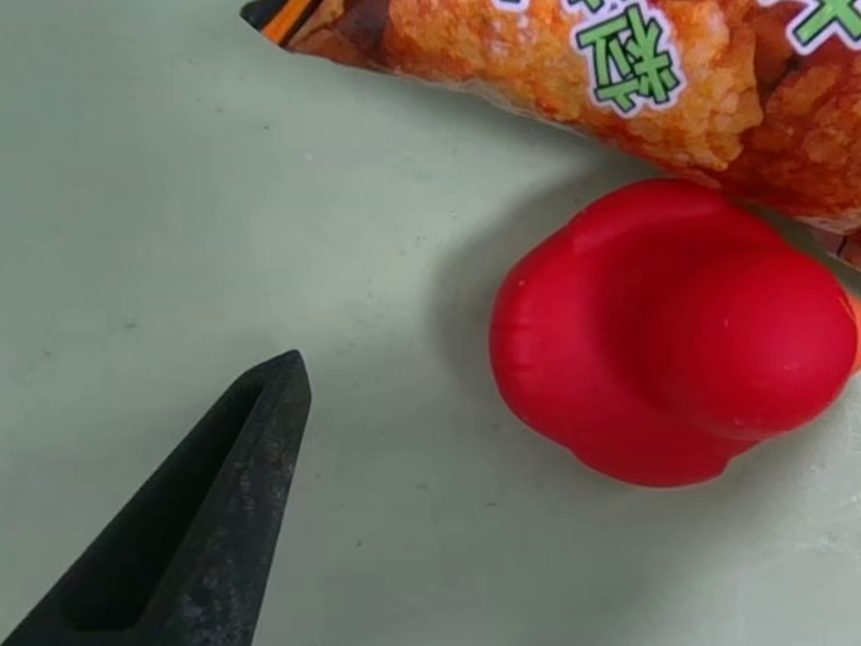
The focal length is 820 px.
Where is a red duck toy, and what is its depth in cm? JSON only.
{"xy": [684, 338], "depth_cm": 10.6}
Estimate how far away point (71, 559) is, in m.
0.140
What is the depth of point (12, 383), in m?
0.135
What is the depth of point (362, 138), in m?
0.134
